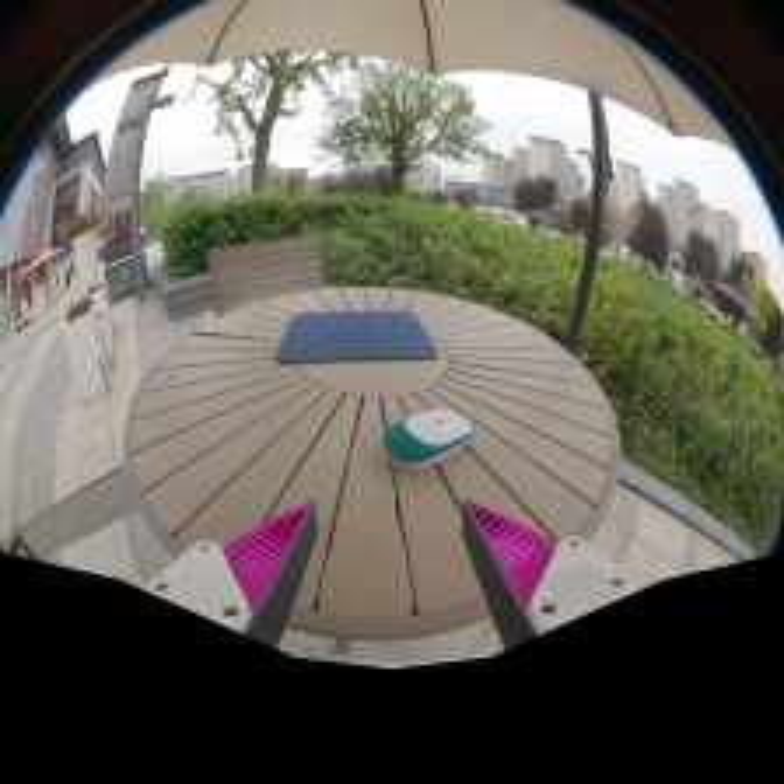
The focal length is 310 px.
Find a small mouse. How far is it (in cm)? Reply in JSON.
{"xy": [421, 439], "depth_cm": 28.6}
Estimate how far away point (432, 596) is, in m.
0.184
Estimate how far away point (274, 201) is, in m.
2.854
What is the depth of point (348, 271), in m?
2.475
